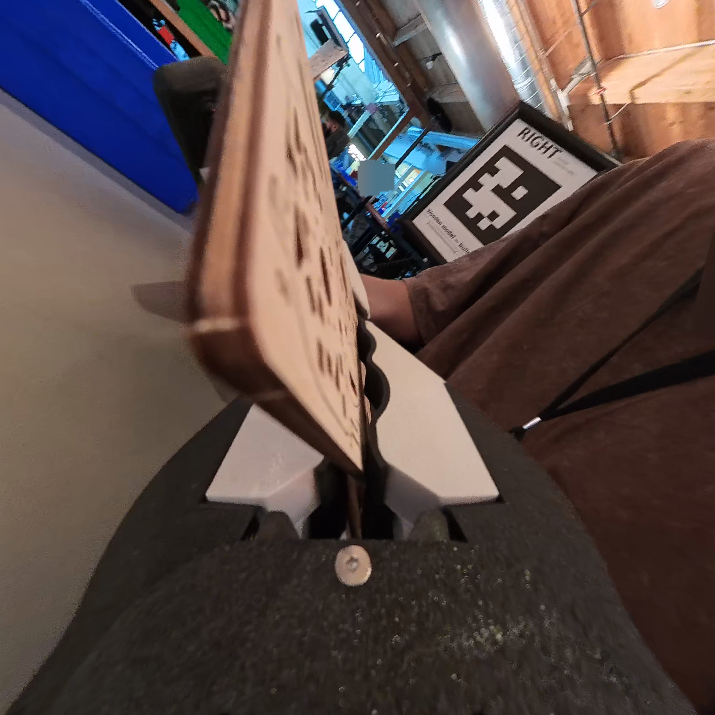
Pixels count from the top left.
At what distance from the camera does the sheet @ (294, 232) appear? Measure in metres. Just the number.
0.049

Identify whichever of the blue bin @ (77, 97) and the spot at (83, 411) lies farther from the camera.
blue bin @ (77, 97)

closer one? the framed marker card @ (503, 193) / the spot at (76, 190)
spot at (76, 190)

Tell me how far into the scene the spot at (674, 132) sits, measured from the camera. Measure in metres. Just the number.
2.958

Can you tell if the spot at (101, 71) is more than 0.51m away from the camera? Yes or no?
no

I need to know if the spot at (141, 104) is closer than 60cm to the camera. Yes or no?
yes

